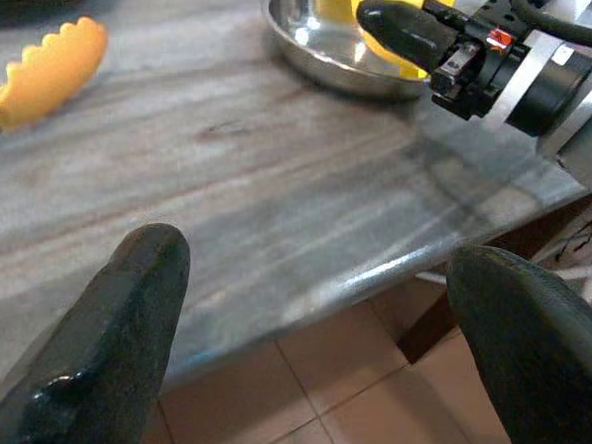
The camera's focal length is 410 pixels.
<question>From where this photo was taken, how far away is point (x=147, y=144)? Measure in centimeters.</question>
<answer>20.6 centimeters</answer>
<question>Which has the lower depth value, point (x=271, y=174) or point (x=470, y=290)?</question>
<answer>point (x=470, y=290)</answer>
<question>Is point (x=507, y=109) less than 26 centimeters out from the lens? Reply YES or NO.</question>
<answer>YES</answer>
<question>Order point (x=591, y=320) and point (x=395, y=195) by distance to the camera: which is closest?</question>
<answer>point (x=591, y=320)</answer>
